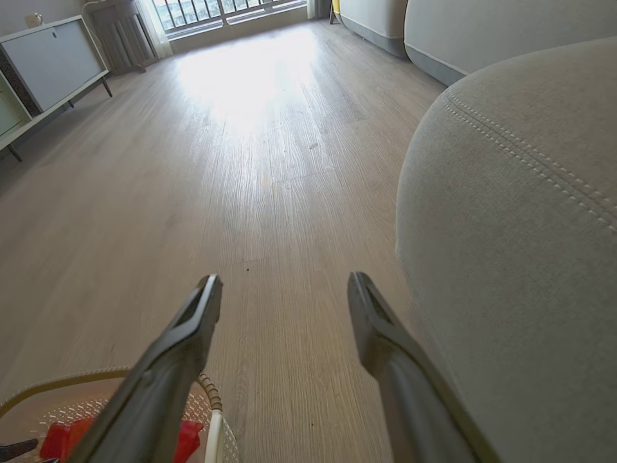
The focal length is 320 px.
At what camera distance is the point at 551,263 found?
182 mm

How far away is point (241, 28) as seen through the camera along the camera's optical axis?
3.125 meters

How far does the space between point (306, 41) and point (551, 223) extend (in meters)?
2.543

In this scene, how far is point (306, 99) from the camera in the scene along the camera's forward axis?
4.474ft

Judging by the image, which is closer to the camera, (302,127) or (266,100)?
(302,127)

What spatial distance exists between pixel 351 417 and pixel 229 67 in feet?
7.575

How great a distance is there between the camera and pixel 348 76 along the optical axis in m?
1.491

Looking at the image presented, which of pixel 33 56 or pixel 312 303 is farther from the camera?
pixel 33 56

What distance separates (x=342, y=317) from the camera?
535 mm

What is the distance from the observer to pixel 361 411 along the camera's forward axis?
0.426m

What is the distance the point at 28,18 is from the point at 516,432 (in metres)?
2.911

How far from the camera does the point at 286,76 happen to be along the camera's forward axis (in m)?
1.702

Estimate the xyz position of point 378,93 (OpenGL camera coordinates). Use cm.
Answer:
(27.5, 54.2, -126.8)

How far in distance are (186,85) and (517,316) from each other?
2.279 m

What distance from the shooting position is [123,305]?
0.638 meters

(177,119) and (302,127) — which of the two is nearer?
(302,127)

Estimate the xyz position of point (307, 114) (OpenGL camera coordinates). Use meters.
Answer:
(-0.005, 0.461, -1.247)

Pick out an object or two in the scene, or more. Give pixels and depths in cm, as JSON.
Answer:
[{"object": "seat", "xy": [545, 225], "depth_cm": 18.8}]
